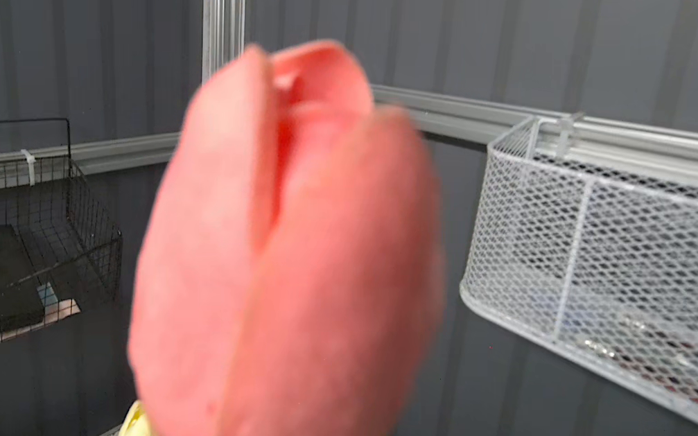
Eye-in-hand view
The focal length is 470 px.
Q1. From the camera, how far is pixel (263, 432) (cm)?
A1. 6.0 cm

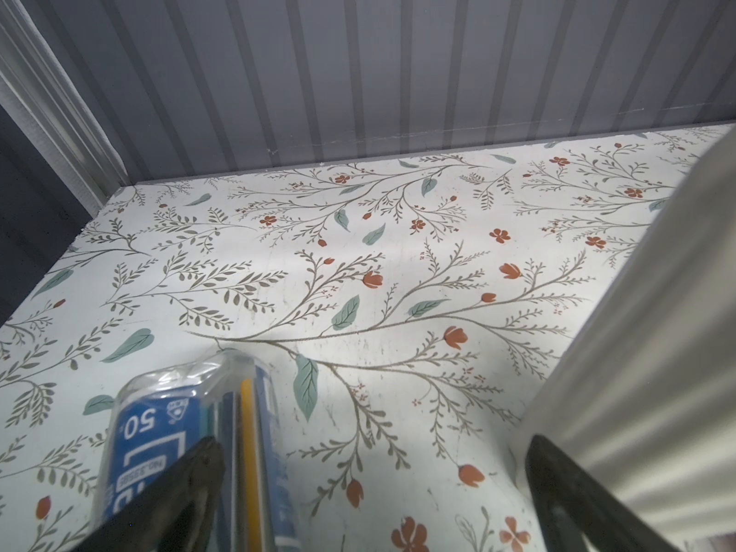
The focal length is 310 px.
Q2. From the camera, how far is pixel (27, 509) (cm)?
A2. 15.4 cm

